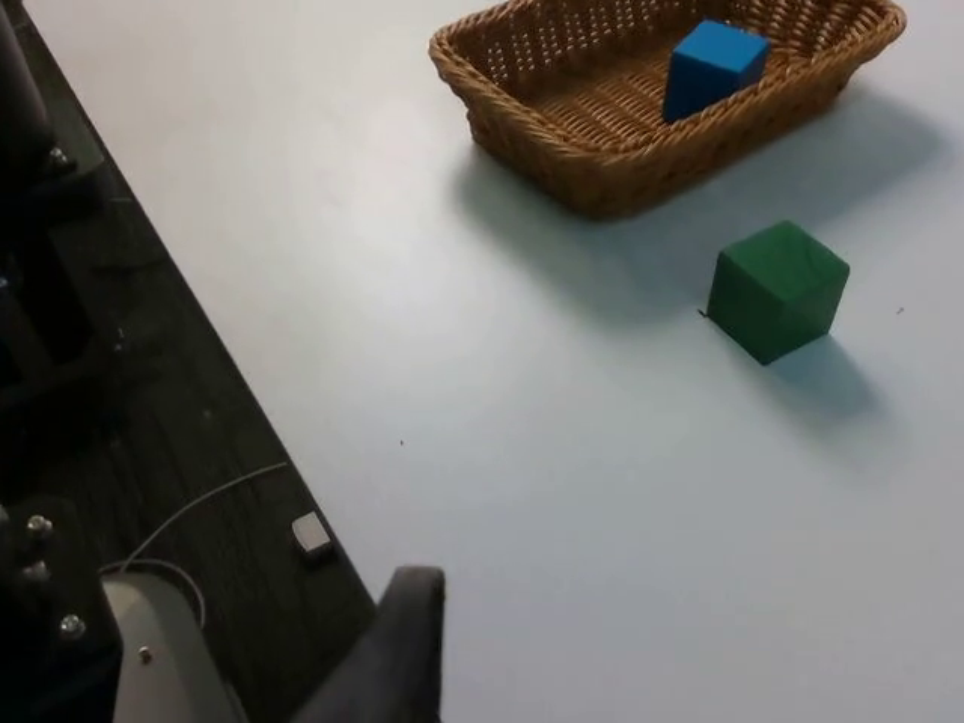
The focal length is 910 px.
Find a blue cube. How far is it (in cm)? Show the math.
Location: (720, 59)
Edges: (668, 84), (759, 36)
Size in pixels = sqrt((759 - 668)^2 + (84 - 36)^2) = 103 px
Actual size ≈ 6.6 cm
Distance = focal length * actual size / size in pixels = 910 * 6.6 / 103 = 58.3 cm
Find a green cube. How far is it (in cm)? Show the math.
Location: (777, 282)
Edges: (734, 337), (819, 242)
Size in pixels = sqrt((819 - 734)^2 + (337 - 242)^2) = 127 px
Actual size ≈ 6.8 cm
Distance = focal length * actual size / size in pixels = 910 * 6.8 / 127 = 48.7 cm
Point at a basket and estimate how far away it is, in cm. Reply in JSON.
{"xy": [561, 79], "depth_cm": 69.4}
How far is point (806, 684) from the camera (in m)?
0.400
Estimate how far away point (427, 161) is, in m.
0.649
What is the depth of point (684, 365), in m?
0.521
